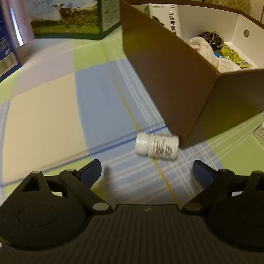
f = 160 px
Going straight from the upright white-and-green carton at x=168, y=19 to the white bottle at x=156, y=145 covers 8.8 in.
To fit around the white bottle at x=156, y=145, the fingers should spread 1.1 in.
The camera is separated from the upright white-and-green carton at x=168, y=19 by 9.3 in.
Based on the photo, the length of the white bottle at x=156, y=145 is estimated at 1.9 in.
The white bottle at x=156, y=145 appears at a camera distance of 6.7 in.
